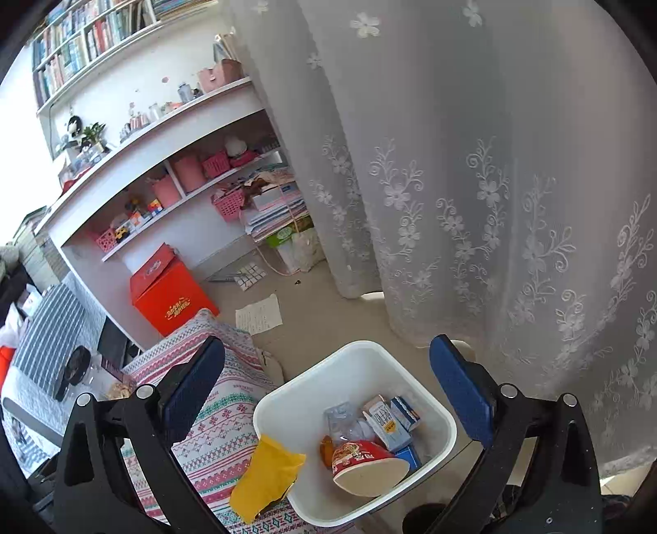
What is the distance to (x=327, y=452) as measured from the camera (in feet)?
1.34

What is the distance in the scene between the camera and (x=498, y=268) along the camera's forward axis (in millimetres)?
326

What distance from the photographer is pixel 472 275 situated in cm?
39.6

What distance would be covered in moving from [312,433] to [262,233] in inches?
25.63

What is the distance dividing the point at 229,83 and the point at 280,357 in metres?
0.84

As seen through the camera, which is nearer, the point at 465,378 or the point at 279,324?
the point at 465,378

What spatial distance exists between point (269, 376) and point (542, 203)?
0.63 meters

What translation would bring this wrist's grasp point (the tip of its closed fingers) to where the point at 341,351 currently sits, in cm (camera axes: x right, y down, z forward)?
(1.6, 8.8, 23.8)

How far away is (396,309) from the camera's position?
518 mm

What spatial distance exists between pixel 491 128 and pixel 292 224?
2.423 feet

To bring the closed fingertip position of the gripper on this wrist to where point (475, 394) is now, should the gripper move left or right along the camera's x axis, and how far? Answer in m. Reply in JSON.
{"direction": "right", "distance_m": 0.047}

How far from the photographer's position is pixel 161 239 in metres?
1.02

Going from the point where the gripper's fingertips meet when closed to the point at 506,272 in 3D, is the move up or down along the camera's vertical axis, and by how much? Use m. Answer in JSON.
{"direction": "up", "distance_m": 0.031}

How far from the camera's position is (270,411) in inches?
13.02

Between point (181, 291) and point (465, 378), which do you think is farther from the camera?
point (181, 291)

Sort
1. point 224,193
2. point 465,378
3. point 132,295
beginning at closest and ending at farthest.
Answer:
point 465,378 → point 132,295 → point 224,193

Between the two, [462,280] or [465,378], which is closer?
[465,378]

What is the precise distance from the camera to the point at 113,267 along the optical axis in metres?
0.83

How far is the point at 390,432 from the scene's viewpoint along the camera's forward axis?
38.8 cm

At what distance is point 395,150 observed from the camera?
30.1 cm

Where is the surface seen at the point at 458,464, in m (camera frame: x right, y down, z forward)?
(0.267, 0.404, 0.353)

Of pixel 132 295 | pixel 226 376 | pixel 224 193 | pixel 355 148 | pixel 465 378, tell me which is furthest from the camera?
pixel 224 193

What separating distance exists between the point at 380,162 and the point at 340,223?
0.30 m

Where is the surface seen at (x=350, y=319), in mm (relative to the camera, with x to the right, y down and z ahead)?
(62, 153, 752)

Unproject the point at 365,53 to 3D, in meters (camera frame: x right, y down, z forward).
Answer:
(0.044, -0.261, 0.223)

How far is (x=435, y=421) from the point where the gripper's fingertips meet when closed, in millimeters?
252

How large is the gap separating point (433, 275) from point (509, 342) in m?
0.19
